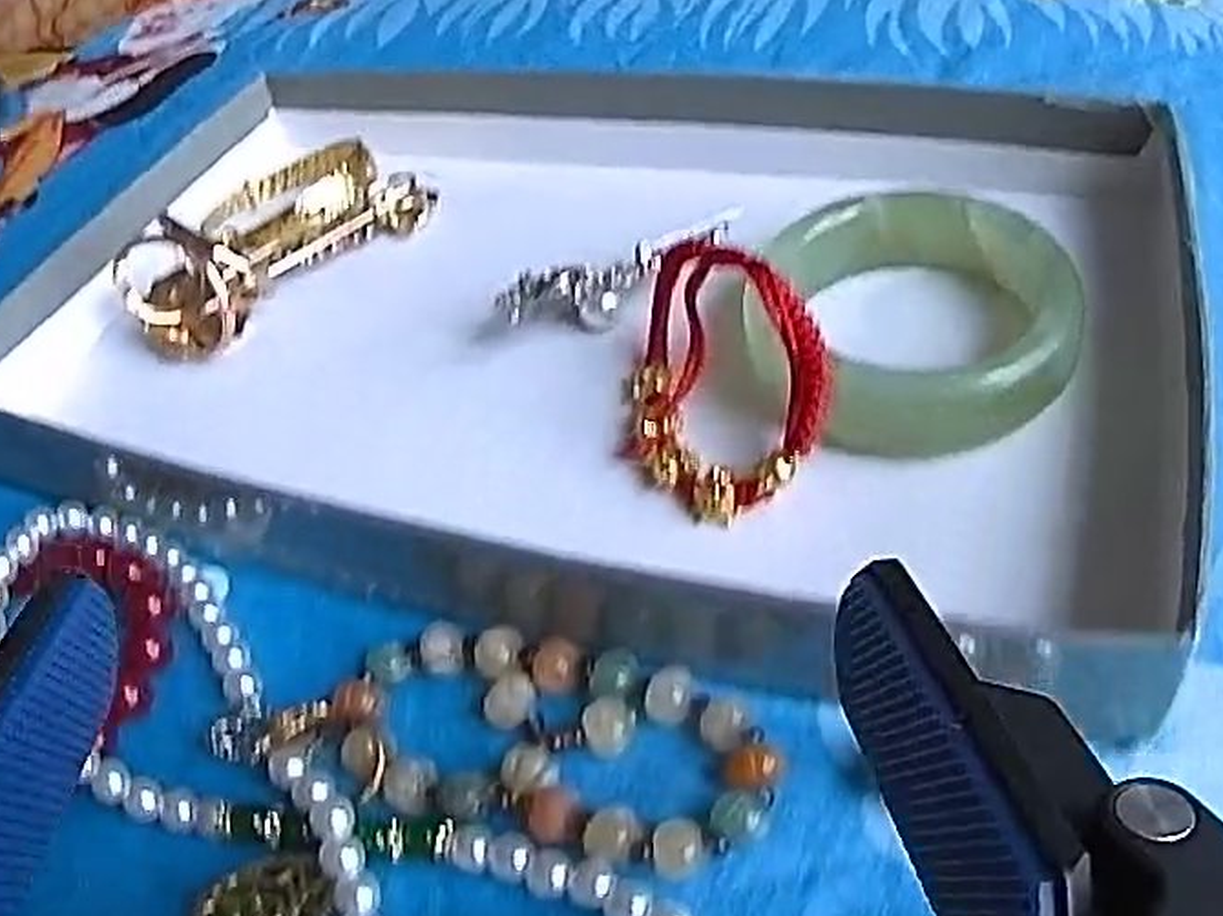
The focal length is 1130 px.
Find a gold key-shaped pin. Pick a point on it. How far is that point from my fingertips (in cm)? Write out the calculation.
Where the fingertips would meet: at (489, 609), depth ≈ 12.9 cm
Gold key-shaped pin: at (192, 281), depth ≈ 30.6 cm
Forward = object depth − fingertip depth = 30.6 − 12.9 = 17.7 cm
Right of the fingertips ≈ -8.1 cm
Down from the fingertips ≈ -4.1 cm
Straight-line distance = √(forward² + right² + down²) = √(17.7² + (-8.1)² + (-4.1)²) = 19.9 cm
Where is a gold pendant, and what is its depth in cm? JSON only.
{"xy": [263, 915], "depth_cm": 16.7}
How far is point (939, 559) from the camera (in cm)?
19.8
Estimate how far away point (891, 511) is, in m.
0.209
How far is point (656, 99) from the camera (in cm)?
32.0
